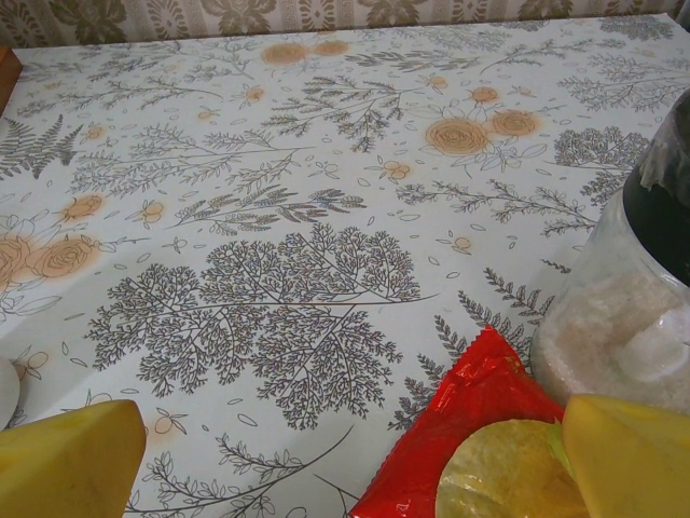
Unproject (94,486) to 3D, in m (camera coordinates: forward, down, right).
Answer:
(0.078, 0.042, -0.047)

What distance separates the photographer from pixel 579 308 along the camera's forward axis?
0.134m

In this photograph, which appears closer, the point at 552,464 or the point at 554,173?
the point at 552,464

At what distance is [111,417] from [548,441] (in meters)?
0.124

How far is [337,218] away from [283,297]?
0.057 meters

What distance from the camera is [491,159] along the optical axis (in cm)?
25.8

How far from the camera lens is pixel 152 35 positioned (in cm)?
40.6

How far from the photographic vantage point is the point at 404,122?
0.288 meters

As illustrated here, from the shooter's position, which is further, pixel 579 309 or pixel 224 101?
pixel 224 101

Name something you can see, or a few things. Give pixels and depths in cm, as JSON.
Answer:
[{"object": "red snack packet", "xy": [474, 432], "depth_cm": 13.7}]

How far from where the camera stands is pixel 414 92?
312mm

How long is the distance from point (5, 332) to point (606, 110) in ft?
1.230

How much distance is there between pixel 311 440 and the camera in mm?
158

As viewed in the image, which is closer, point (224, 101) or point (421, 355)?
point (421, 355)

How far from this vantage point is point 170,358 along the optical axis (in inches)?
7.22

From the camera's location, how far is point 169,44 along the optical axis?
0.388 metres

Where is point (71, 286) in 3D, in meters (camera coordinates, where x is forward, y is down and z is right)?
(0.212, 0.014, -0.140)

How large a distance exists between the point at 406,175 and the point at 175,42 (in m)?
0.285
